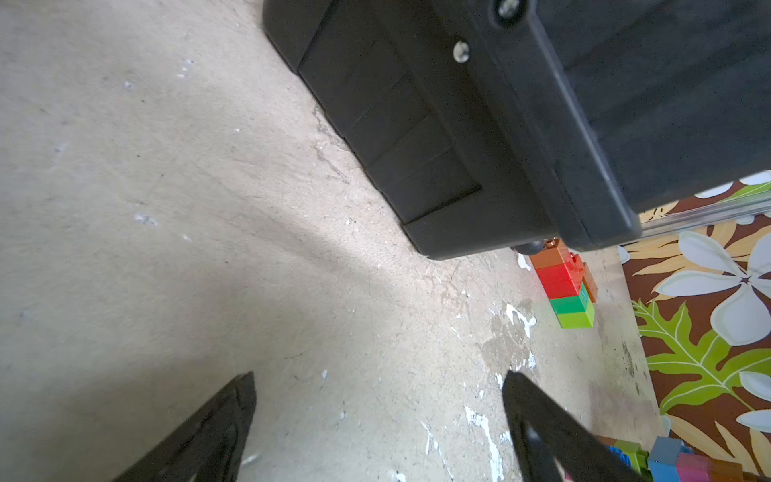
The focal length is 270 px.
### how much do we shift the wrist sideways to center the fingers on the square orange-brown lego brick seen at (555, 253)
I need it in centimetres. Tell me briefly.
19.2 cm to the right, roughly.

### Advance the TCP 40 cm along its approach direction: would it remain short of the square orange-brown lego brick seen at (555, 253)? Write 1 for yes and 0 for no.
0

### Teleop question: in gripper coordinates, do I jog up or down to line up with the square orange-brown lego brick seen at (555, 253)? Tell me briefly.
Move down.

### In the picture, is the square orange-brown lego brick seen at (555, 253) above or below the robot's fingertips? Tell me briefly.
The square orange-brown lego brick seen at (555, 253) appears above the robot's fingertips in the picture.

